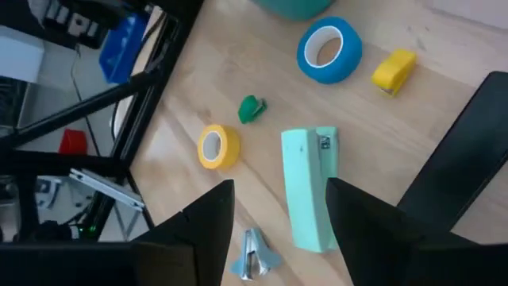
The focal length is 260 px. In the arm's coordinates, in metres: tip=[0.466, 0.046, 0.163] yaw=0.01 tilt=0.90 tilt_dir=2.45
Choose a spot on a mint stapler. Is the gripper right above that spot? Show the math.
Mint stapler: pixel (312, 189)
Going straight down, the gripper lands at: (395, 189)
Offset right in the image ~ -0.053 m
Offset up in the image ~ 0.000 m
Image right, in the arm's axes = (cos(yaw), sin(yaw)) = (cos(0.01), sin(0.01)) = (1.000, 0.010)
Image up, in the arm's axes = (-sin(yaw), cos(yaw)) = (-0.010, 1.000)
Move = offset right * image right + offset up * image up = -0.053 * (1.000, 0.010) + 0.000 * (-0.010, 1.000) = (-0.053, -0.001) m
Target = tip + move = (0.466, 0.046) + (-0.053, -0.001) = (0.413, 0.045) m
Length of the move = sqrt((-0.053)**2 + (-0.001)**2) = 0.053 m
Lined up (within 0.02 m)? 0.053 >= 0.02, so no
